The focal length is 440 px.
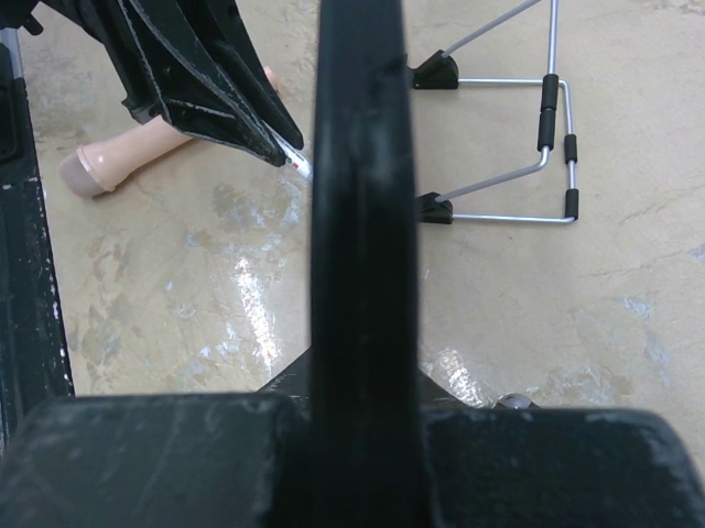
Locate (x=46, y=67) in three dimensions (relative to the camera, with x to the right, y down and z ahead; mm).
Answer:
(-397, -257, 541)

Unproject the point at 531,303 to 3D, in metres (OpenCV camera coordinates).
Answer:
(0.136, 0.026, 0.344)

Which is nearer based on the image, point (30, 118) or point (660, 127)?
point (660, 127)

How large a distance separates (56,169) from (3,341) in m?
0.193

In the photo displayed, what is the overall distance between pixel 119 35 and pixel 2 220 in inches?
13.72

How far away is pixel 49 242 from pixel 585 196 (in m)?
0.520

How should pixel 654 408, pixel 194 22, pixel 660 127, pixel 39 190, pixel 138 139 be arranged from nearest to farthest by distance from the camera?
pixel 194 22
pixel 654 408
pixel 660 127
pixel 138 139
pixel 39 190

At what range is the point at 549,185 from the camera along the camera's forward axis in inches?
14.84

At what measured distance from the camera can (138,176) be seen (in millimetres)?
452

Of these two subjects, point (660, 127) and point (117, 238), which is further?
point (117, 238)

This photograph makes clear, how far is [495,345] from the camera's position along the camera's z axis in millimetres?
337

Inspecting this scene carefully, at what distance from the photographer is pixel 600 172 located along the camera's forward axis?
1.227 feet

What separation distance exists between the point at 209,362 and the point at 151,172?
0.721 ft

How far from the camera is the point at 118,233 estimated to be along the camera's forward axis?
430mm

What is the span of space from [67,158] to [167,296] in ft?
0.563

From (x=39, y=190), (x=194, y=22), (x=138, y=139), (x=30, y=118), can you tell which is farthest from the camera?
(x=30, y=118)

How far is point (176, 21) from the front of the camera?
217mm

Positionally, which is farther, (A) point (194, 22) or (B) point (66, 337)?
(B) point (66, 337)

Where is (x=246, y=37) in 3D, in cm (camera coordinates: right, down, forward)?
(-6.5, -13.1, 24.2)

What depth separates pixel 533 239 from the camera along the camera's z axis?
0.362 m

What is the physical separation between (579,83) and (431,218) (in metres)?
0.202

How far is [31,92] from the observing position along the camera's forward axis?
52.9 cm

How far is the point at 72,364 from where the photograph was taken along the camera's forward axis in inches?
15.27
